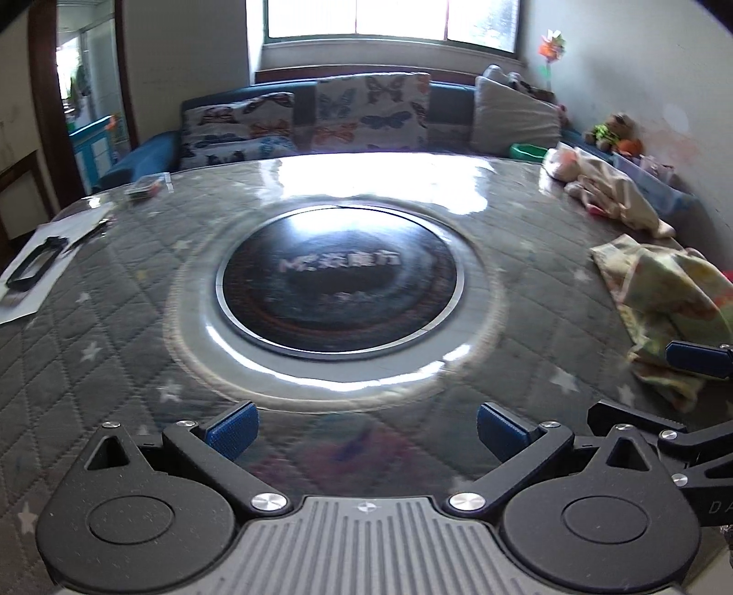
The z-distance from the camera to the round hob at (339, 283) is 29.3 cm.
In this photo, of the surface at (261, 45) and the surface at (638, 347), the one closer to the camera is the surface at (638, 347).
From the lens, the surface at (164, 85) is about 132.8 cm away.
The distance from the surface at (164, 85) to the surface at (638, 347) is 225.9 cm.
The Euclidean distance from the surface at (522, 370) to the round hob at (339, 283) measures 16.5 cm.
